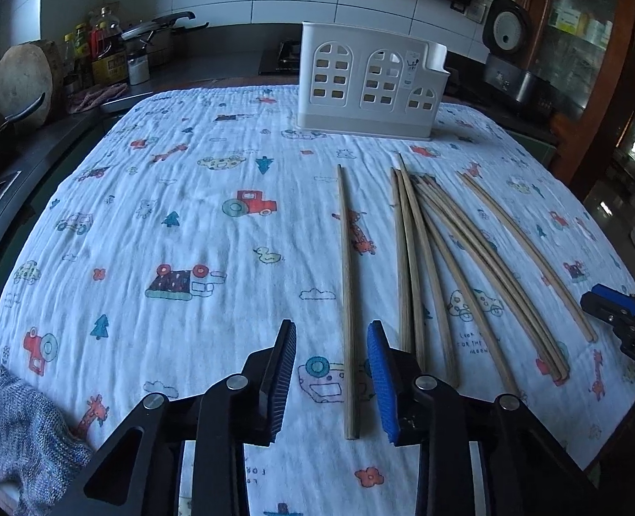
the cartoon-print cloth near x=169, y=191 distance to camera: 23.4 centimetres
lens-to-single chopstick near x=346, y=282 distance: 18.1 centimetres
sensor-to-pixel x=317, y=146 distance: 30.3 centimetres
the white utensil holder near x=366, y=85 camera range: 28.9 centimetres
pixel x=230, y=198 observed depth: 23.0 centimetres
